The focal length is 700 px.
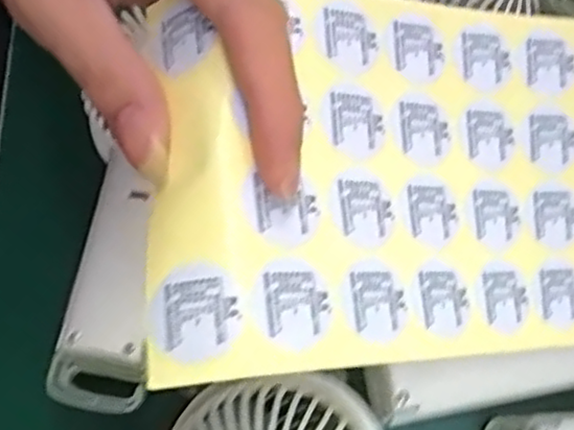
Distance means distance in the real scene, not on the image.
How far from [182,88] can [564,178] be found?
0.131m

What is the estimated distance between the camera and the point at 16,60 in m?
0.349

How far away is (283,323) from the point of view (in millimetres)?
174

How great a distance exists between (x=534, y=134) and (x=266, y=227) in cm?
10.7

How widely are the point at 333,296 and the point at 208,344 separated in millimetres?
35

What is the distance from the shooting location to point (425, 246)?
0.667ft

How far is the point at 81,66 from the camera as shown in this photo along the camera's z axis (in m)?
0.194

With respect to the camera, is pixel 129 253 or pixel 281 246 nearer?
pixel 281 246

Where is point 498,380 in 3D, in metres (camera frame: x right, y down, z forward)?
(0.083, 0.065, 0.270)

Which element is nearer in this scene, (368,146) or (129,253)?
(368,146)

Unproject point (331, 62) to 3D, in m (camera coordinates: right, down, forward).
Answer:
(0.013, -0.045, 0.202)

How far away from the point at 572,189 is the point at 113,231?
7.12 inches

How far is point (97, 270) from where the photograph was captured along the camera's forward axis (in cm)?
29.2

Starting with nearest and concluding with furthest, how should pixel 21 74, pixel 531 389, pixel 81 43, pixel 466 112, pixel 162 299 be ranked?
pixel 162 299 → pixel 81 43 → pixel 466 112 → pixel 531 389 → pixel 21 74

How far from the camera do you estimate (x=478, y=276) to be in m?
0.212

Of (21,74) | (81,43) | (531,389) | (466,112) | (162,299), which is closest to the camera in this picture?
(162,299)

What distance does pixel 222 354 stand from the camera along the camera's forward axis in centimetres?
16.8

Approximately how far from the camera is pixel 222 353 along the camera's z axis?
0.168 metres

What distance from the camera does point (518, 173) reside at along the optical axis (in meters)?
0.225

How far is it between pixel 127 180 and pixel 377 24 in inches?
5.36

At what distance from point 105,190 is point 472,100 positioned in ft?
0.529

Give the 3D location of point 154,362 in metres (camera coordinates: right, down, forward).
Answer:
(-0.032, 0.035, 0.170)

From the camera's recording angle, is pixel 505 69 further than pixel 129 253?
No
